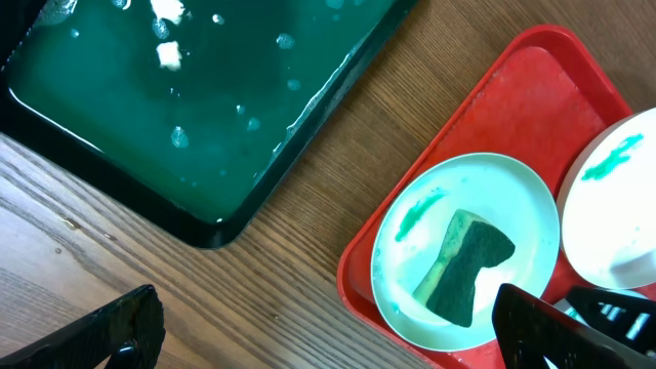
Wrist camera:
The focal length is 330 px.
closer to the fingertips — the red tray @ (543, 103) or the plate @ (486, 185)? the plate
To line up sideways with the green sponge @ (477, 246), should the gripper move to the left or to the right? right
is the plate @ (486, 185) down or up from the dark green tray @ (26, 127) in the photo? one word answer down
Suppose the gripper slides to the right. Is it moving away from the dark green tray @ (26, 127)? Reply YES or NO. YES
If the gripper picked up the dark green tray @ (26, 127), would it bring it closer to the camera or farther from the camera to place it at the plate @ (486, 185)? farther
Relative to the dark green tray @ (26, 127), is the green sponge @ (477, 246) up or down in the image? down
